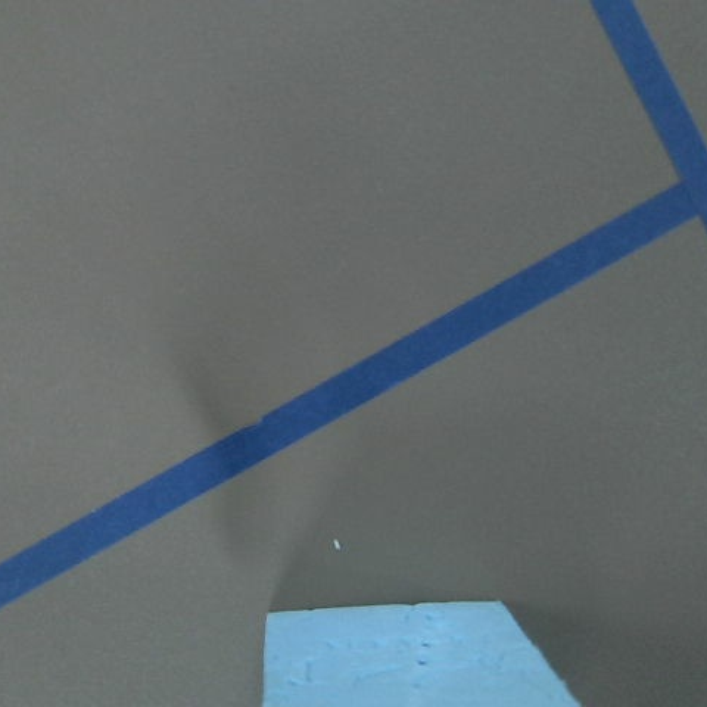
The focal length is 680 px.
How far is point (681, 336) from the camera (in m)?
0.182
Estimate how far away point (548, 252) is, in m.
0.179
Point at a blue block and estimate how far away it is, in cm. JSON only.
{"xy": [451, 654], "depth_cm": 15.1}
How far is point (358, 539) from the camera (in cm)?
18.0
